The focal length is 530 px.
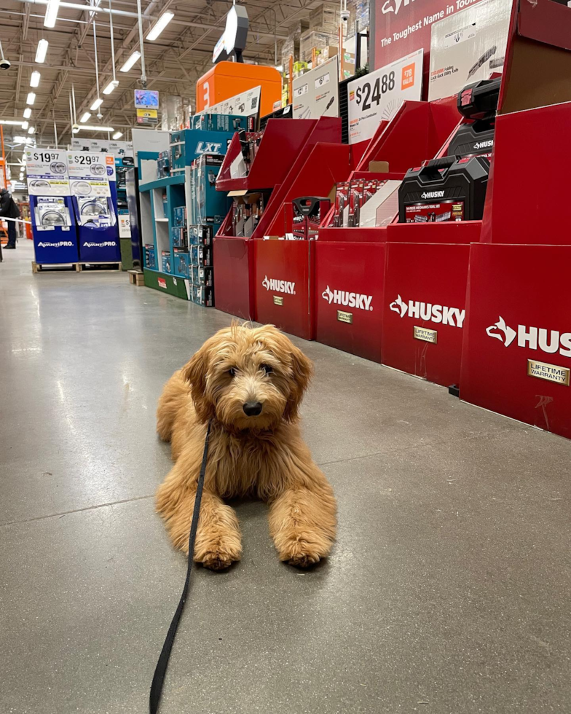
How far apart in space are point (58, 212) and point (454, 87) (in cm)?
953

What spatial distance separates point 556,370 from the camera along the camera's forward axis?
98.7 inches

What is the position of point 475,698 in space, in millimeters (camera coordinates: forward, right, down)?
(1117, 397, 714)

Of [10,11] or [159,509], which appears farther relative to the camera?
[10,11]

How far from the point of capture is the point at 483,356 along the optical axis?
9.49ft

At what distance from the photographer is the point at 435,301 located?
334cm

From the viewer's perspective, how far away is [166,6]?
12.3 m

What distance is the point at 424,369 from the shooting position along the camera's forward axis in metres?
3.52

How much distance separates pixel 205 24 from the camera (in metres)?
15.1

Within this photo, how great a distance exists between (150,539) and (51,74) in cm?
2438

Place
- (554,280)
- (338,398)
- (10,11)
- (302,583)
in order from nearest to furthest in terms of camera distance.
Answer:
(302,583) < (554,280) < (338,398) < (10,11)

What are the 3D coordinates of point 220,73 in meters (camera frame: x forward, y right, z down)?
(8.63, -1.05, -4.58)

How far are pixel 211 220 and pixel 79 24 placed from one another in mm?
13589

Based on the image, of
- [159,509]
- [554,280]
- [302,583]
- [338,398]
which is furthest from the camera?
[338,398]

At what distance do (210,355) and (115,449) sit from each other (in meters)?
1.00

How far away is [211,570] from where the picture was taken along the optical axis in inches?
60.7

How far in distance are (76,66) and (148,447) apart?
2060 centimetres

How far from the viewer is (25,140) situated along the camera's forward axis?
28969mm

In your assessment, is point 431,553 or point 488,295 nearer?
point 431,553

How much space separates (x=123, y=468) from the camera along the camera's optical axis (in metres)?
2.30

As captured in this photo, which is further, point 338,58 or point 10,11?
point 10,11

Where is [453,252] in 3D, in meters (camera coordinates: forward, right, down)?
(3.17, 1.00, -0.62)

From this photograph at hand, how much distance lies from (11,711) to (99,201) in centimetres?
1203
